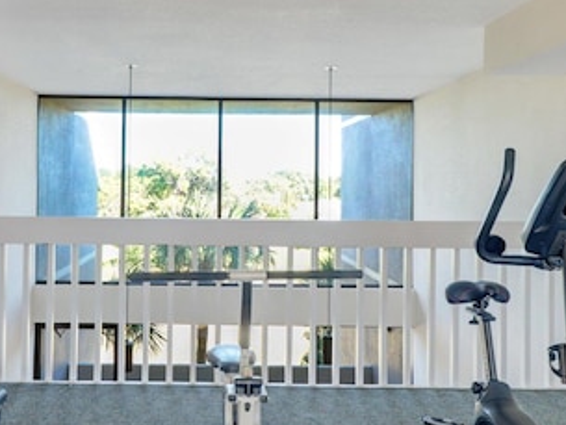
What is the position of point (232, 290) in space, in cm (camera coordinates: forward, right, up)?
(631, -61, -87)

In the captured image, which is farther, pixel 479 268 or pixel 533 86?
pixel 533 86

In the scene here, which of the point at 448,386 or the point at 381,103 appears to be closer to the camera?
the point at 448,386

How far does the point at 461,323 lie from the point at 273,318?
185 centimetres

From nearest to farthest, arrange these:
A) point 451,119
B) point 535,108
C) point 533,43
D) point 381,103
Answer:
point 533,43, point 535,108, point 451,119, point 381,103

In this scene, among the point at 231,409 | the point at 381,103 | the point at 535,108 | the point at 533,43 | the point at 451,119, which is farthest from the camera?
the point at 381,103

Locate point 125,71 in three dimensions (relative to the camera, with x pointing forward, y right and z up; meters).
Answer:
(5.08, -1.55, 1.38)

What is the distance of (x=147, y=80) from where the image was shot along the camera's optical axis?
219 inches

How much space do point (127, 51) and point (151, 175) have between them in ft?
9.58

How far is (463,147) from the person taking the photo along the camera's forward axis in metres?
5.87

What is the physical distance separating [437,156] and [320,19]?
3.48 m

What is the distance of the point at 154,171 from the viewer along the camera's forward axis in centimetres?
703

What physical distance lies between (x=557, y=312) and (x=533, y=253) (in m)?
1.96

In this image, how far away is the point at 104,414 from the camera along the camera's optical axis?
2.82m

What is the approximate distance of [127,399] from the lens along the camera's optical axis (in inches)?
119

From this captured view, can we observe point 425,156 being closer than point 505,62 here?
No

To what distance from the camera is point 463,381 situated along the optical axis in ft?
17.1

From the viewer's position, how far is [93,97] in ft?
22.0

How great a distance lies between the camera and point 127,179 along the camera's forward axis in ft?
22.9

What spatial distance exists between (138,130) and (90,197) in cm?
109

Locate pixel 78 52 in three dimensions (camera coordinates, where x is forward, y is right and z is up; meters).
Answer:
(4.30, -1.72, 1.34)

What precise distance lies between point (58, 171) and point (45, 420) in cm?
470

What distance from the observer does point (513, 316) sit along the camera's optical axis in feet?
15.3
